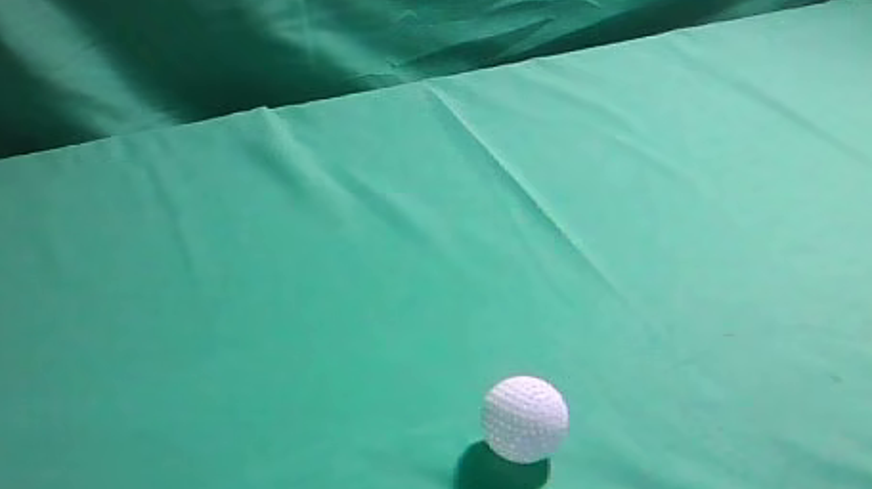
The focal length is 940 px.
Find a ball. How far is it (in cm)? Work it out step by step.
Location: (524, 417)
Edge pixels: (524, 377), (524, 463)
Span in the image = 463 - 377 = 86 px
Real span ≈ 3.9 cm
Depth = focal length × real span / span in the image = 940 × 3.9 / 86 = 42.6 cm
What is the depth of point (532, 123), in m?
0.696
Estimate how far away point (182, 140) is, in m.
0.691
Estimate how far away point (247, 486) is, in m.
0.437
